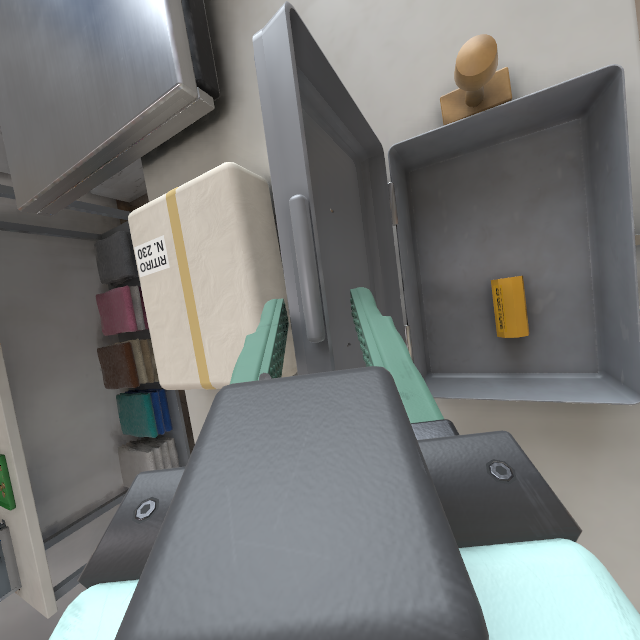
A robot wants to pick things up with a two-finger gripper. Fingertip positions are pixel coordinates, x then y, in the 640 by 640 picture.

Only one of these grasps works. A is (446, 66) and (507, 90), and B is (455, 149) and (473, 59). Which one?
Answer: A

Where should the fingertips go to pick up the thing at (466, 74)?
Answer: [[441, 89], [511, 67]]

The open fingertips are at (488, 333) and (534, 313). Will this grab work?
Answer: Yes

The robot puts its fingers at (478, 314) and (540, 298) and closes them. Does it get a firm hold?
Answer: Yes

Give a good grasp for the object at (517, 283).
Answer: [[480, 309], [536, 303]]

